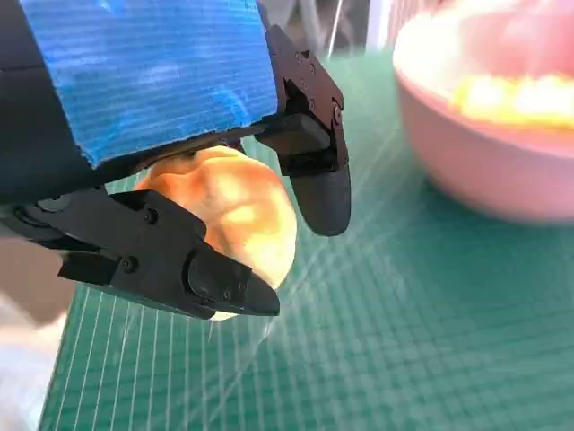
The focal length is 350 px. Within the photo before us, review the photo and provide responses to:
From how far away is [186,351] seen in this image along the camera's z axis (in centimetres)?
20.6

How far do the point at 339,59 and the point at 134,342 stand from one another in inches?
15.96

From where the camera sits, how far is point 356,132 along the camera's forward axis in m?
0.35

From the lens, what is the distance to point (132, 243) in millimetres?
77

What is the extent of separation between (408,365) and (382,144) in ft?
0.67

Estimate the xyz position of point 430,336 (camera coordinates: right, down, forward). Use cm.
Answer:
(8.5, 6.9, 20.5)

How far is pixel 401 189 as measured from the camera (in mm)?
288

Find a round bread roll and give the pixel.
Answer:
[238, 216]

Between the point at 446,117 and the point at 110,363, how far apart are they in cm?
23.3

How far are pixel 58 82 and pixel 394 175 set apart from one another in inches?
11.08

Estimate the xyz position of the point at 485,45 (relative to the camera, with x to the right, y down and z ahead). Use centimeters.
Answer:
(15.9, -13.7, 27.7)

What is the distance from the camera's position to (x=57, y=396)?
0.633ft

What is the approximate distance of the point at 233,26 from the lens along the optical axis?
0.07 meters

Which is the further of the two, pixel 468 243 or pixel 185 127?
pixel 468 243

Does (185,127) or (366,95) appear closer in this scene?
(185,127)

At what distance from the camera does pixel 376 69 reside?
0.43 meters

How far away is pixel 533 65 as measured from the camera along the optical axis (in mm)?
279
